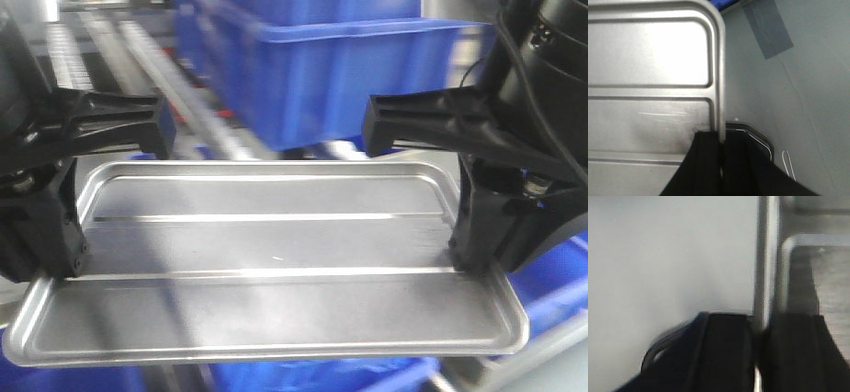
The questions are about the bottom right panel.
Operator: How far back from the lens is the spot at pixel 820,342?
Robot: ~9.7 centimetres
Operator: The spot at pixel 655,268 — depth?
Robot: ~91.7 centimetres
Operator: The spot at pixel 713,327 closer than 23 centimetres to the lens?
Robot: yes
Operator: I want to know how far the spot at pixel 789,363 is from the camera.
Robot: ~8.8 centimetres
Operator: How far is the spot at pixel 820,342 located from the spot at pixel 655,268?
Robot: ~83.6 centimetres
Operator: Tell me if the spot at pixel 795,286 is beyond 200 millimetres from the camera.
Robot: no
